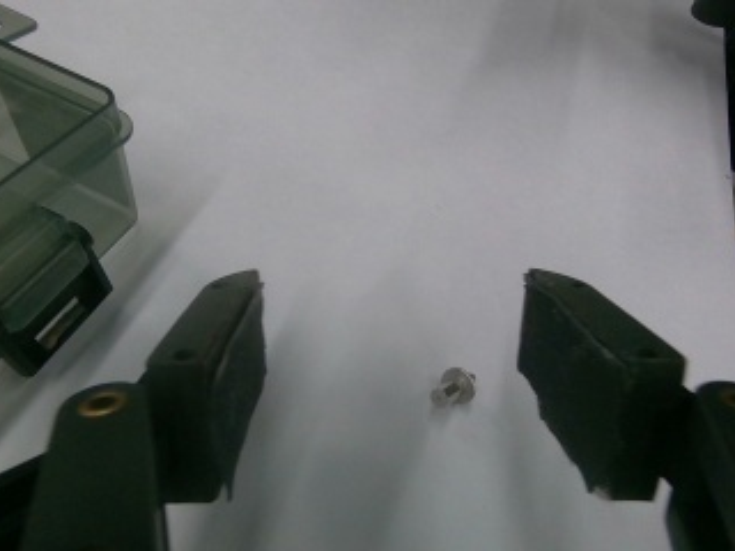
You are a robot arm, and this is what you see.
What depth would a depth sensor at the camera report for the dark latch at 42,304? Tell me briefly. Around 0.097 m.
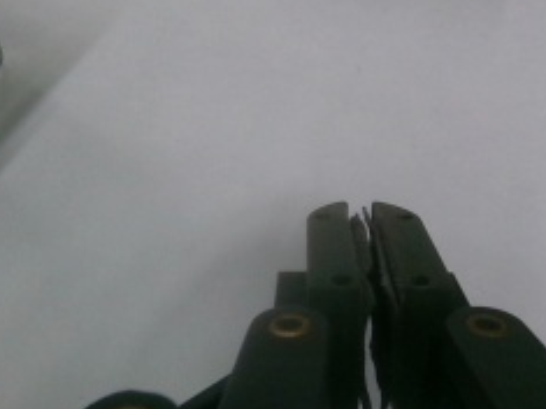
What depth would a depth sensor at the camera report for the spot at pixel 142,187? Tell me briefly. Around 0.117 m.
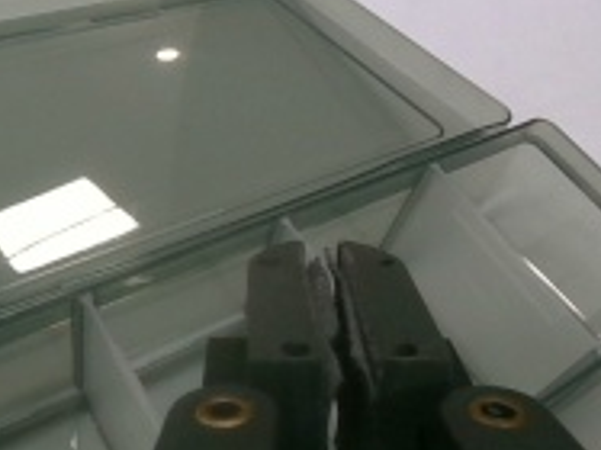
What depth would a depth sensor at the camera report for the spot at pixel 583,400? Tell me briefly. Around 0.168 m.
